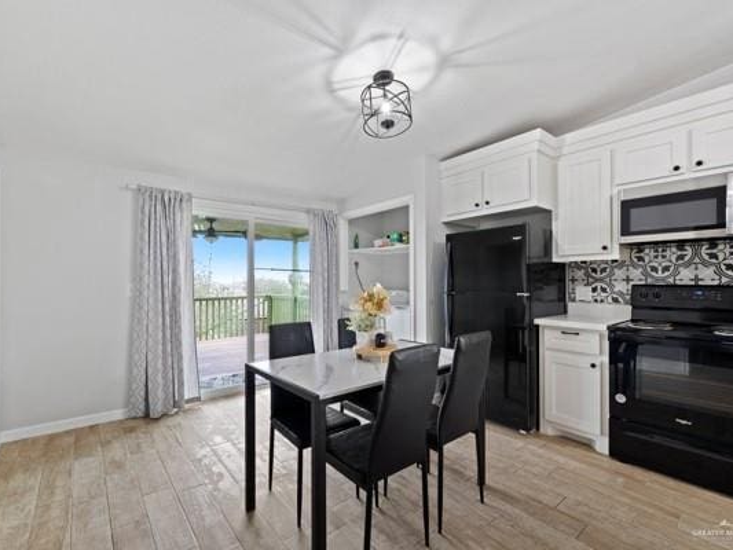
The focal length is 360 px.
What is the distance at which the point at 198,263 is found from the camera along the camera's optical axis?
3.90 metres

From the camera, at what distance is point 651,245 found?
283 cm

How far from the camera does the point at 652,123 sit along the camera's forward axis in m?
2.56

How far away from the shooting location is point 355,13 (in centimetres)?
169

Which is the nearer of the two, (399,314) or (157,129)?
(157,129)

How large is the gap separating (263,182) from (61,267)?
203cm

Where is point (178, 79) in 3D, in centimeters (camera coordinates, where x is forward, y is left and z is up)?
(210, 112, 116)

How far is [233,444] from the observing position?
2.78m

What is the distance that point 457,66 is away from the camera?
2.13m

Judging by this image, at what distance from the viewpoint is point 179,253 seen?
11.7 feet

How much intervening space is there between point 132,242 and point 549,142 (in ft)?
12.5

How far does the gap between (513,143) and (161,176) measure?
3.33 m

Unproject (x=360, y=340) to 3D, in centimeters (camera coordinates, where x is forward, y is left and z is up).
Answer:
(235, 4, -42)

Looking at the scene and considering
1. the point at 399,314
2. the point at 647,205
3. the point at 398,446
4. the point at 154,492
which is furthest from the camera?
the point at 399,314

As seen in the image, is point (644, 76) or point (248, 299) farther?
point (248, 299)

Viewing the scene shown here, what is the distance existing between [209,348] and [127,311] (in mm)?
986

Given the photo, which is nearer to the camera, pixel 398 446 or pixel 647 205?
pixel 398 446

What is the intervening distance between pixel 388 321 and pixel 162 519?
8.85 ft

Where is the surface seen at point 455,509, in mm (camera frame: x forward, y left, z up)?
(2006, -484, -1284)

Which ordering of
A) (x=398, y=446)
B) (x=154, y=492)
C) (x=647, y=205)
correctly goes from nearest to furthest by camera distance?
(x=398, y=446) < (x=154, y=492) < (x=647, y=205)

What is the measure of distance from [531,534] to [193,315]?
332cm

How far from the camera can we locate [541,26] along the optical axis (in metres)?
1.86

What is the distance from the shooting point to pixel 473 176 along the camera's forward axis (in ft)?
10.9
